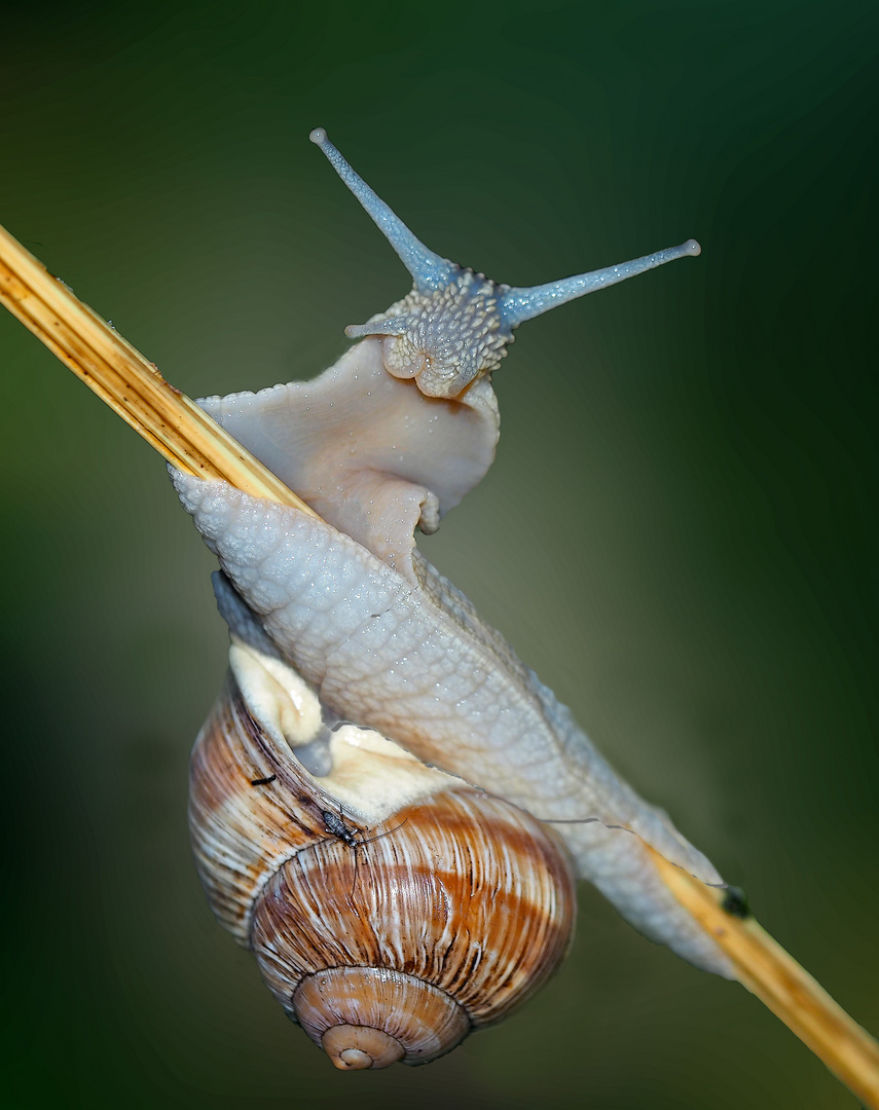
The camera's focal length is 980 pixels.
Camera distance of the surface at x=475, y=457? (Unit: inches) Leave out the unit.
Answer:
4.1
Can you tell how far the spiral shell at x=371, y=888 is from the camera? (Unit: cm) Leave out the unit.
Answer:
8.7
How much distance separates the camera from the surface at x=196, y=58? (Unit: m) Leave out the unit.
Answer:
0.121
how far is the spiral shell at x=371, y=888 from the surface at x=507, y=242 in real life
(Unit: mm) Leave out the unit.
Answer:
81
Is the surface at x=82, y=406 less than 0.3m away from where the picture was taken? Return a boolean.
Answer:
true
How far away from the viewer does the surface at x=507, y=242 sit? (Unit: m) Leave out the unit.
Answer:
0.126
